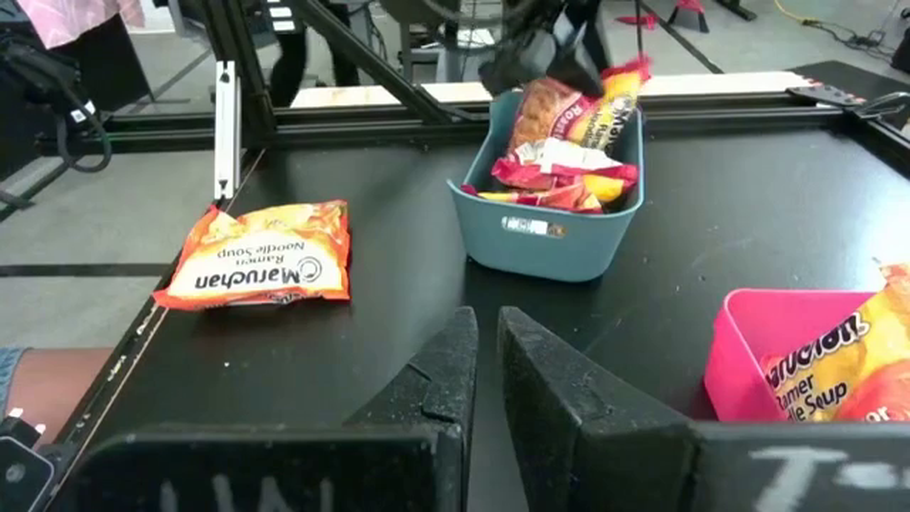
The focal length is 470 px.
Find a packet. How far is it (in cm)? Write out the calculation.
Position in the image: (266, 256)
Endpoints: (179, 259), (347, 251)
Size in the image = √((347 − 179)² + (259 − 251)²) = 168 px
Actual size ≈ 12.7 cm
Depth = focal length × actual size / size in the image = 470 × 12.7 / 168 = 35.5 cm
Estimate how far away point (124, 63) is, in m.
2.553
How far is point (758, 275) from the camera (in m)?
0.377
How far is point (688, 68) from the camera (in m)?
2.937
